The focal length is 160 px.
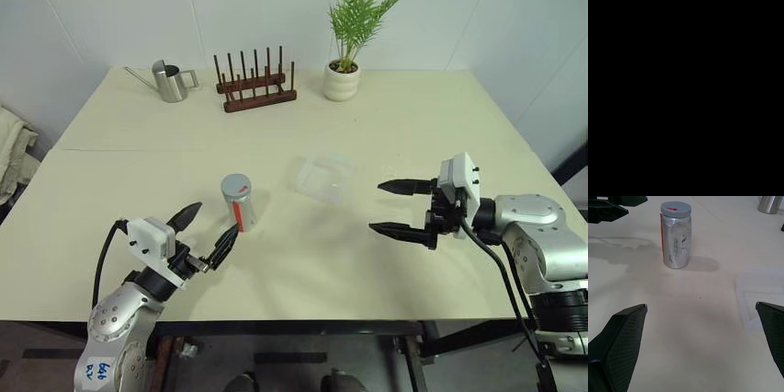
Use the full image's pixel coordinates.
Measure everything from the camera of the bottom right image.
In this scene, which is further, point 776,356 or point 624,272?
point 624,272

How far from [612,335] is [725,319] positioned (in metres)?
0.19

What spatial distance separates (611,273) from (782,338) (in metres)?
0.29

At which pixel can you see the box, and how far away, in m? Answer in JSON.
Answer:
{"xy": [782, 296], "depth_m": 0.272}

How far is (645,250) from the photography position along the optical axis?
0.35m

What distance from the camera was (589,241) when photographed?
370 mm

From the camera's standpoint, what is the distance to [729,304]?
256mm

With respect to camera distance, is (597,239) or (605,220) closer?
(605,220)

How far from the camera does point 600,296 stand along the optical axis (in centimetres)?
25.6

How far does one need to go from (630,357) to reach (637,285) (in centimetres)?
21.5

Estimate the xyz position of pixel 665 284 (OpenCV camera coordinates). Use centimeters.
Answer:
(-3.5, -1.7, 28.5)

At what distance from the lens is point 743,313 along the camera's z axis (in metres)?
0.24

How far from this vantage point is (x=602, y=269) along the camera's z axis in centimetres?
30.4

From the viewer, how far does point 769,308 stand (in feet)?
0.29

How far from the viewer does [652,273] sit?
304 mm

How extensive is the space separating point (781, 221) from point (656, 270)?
466 millimetres

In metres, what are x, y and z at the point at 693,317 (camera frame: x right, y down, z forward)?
(0.011, 0.034, 0.236)

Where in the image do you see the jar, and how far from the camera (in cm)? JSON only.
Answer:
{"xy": [675, 237], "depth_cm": 26.6}

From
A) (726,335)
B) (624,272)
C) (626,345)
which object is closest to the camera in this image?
(626,345)
